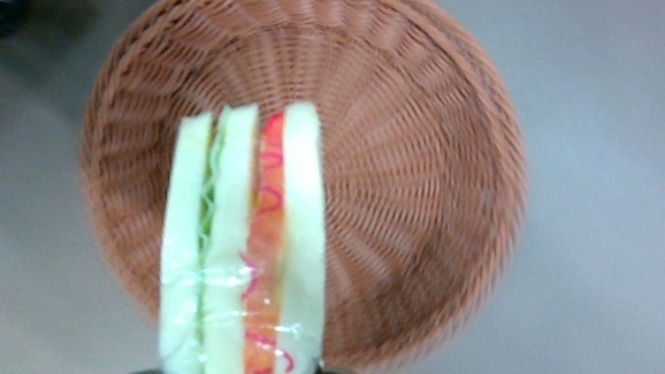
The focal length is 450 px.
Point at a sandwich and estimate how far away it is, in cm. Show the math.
Pixel: (243, 261)
Endpoints: (161, 275), (324, 278)
Size in the image = √((324 − 161)² + (278 − 275)²) = 163 px
Physical size ≈ 4.4 cm
Depth = focal length × physical size ÷ size in the image = 450 × 4.4 ÷ 163 = 12.1 cm
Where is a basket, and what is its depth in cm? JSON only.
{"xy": [425, 163], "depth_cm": 32.2}
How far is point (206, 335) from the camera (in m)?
0.11
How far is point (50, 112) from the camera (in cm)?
34.8
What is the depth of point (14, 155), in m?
0.36
